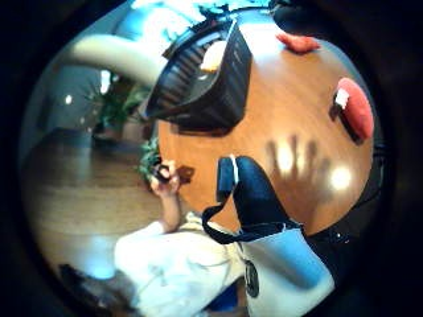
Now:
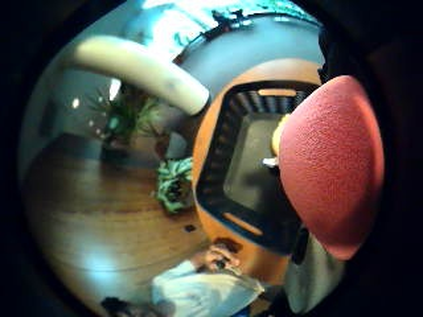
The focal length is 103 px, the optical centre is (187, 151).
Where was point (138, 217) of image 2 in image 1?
[121, 190]
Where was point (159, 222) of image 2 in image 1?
[141, 195]
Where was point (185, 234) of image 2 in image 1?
hidden
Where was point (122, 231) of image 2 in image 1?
[103, 201]
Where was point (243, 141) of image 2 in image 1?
[192, 78]
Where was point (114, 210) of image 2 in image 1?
[99, 185]
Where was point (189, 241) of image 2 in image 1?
hidden
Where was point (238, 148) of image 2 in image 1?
[189, 84]
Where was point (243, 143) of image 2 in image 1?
[192, 79]
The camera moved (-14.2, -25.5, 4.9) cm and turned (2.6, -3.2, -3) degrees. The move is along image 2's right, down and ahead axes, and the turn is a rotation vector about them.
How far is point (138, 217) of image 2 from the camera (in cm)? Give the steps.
Same point in image 1: (121, 190)
Lens distortion: too large to triangulate
Depth by eye ~ 84.5 cm
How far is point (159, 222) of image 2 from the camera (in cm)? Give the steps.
Same point in image 1: (141, 195)
Lens distortion: too large to triangulate
Depth by eye ~ 88.1 cm
